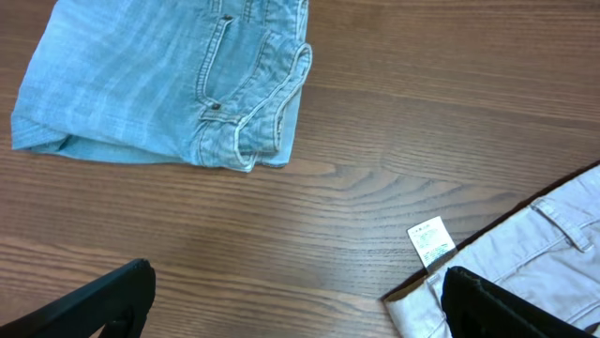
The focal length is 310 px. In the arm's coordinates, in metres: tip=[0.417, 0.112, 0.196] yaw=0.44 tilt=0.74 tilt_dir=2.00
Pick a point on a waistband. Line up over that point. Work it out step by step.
Waistband: at (553, 220)
Spot straight below the gripper: (296, 265)
Error right in the picture ≈ 0.241 m
Error up in the picture ≈ 0.044 m
Picture right, in the arm's axes = (cos(yaw), sin(yaw)) = (cos(0.44), sin(0.44)) = (0.905, 0.426)
Picture up, in the arm's axes = (-sin(yaw), cos(yaw)) = (-0.426, 0.905)
Move = error right · picture right + error up · picture up = 0.241 · (0.905, 0.426) + 0.044 · (-0.426, 0.905) = (0.199, 0.142) m
Target = tip + move = (0.417, 0.112) + (0.199, 0.142) = (0.616, 0.254) m
Distance to move = √(0.199² + 0.142²) = 0.244 m
Lined up before moving (within 0.02 m)? 0.244 ≥ 0.02, so no
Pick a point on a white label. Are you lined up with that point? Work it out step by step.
White label: at (427, 234)
Spot straight below the gripper: (296, 265)
Error right in the picture ≈ 0.129 m
Error up in the picture ≈ 0.031 m
Picture right, in the arm's axes = (cos(yaw), sin(yaw)) = (cos(0.44), sin(0.44)) = (0.905, 0.426)
Picture up, in the arm's axes = (-sin(yaw), cos(yaw)) = (-0.426, 0.905)
Move = error right · picture right + error up · picture up = 0.129 · (0.905, 0.426) + 0.031 · (-0.426, 0.905) = (0.104, 0.083) m
Target = tip + move = (0.417, 0.112) + (0.104, 0.083) = (0.521, 0.195) m
Distance to move = √(0.104² + 0.083²) = 0.133 m
Lined up (within 0.02 m)? 0.133 ≥ 0.02, so no
